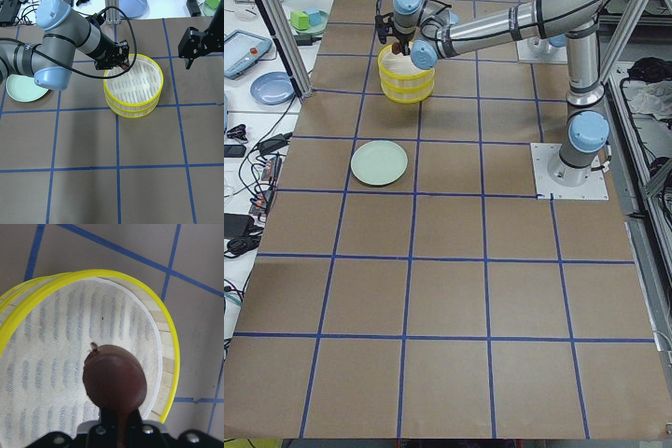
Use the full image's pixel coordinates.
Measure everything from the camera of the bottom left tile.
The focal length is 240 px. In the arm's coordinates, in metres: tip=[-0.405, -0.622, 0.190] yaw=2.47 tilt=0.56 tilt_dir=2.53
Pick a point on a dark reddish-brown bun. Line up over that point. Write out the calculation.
Dark reddish-brown bun: at (113, 380)
Where the gripper would land: (57, 374)
Error right in the picture ≈ -0.019 m (measured parallel to the ground, though from here the point appears right of the landing spot)
Error up in the picture ≈ 0.030 m (measured parallel to the ground, though from here the point appears below the landing spot)
Picture right, in the arm's axes = (cos(yaw), sin(yaw)) = (cos(2.47), sin(2.47)) = (-0.783, 0.622)
Picture up, in the arm's axes = (-sin(yaw), cos(yaw)) = (-0.622, -0.783)
Move = error right × picture right + error up × picture up = -0.019 × (-0.783, 0.622) + 0.030 × (-0.622, -0.783) = (-0.004, -0.035) m
Target = tip + move = (-0.405, -0.622) + (-0.004, -0.035) = (-0.409, -0.657) m
Length of the move = √((-0.004)² + (-0.035)²) = 0.035 m
Already lined up (within 0.02 m)? 0.035 ≥ 0.02, so no
